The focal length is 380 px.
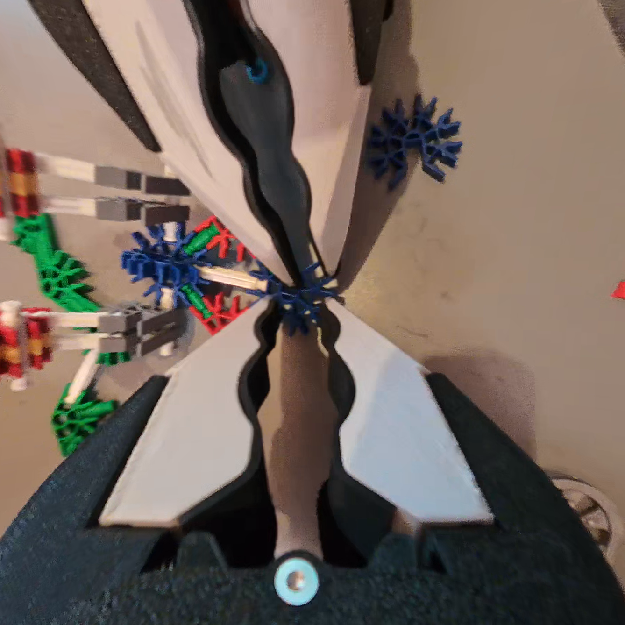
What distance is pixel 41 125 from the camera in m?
0.199

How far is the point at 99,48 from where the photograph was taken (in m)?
0.105

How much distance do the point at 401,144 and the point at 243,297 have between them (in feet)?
0.307

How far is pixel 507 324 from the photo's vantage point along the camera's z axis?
0.157m

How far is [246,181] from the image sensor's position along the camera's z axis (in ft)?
0.402

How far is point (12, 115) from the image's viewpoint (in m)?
0.202

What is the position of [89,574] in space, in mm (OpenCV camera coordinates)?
(-33, 39, 52)

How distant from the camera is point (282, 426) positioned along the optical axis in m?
0.169

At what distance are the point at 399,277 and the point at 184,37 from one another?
0.361 ft

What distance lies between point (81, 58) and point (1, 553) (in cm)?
11.9

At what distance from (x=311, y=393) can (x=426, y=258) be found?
77mm

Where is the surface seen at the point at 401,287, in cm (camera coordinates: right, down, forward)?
(3.8, -1.0, 16.5)

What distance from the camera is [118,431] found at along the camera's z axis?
0.250 feet

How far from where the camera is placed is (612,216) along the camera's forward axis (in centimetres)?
15.3

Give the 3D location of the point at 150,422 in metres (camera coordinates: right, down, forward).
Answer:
(-0.035, 0.024, 0.079)

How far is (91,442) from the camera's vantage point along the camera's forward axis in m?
0.074
